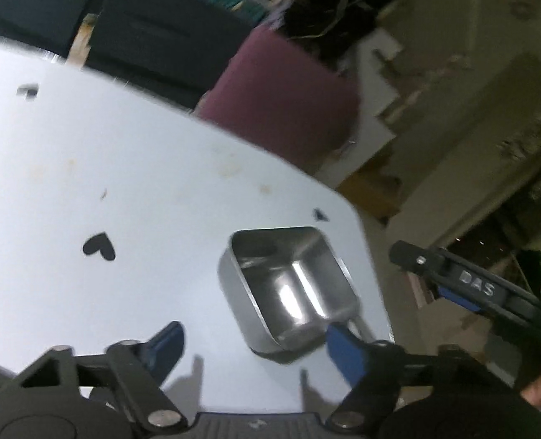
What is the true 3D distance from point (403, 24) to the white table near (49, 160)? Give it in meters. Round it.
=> 2.01 m
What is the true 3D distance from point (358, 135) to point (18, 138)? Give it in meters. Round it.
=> 2.18 m
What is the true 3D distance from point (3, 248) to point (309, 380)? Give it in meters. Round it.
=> 0.29 m
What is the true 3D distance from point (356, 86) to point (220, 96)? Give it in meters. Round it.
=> 0.86 m
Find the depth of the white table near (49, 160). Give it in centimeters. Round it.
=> 23 cm
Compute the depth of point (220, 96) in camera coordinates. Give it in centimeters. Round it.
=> 165 cm
